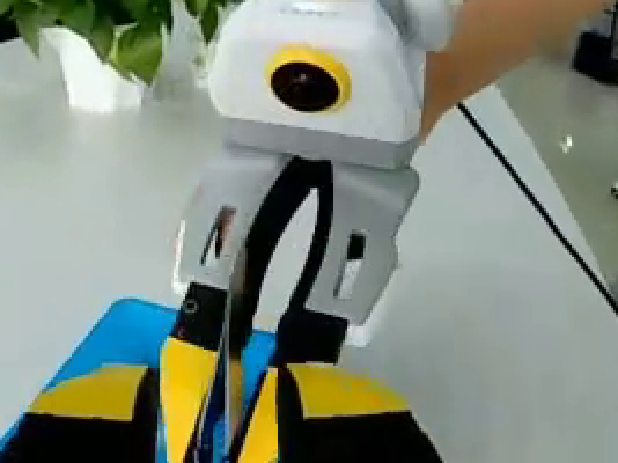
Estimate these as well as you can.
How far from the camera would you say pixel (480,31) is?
Around 235 millimeters

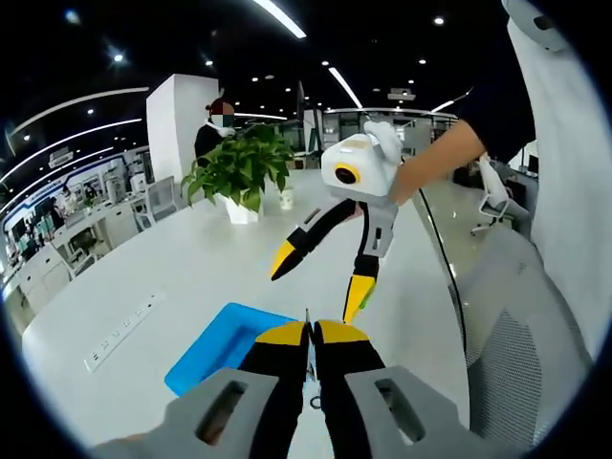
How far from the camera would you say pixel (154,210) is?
Around 1908 millimeters

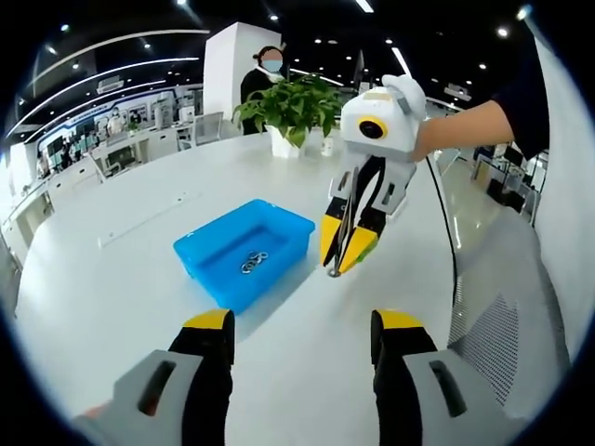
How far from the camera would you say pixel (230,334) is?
Around 88 millimeters

